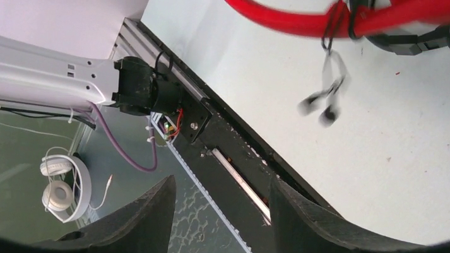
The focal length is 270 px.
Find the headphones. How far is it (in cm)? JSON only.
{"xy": [57, 164], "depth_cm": 78.3}
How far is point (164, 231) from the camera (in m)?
0.121
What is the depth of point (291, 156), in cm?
38.6
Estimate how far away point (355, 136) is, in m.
0.333
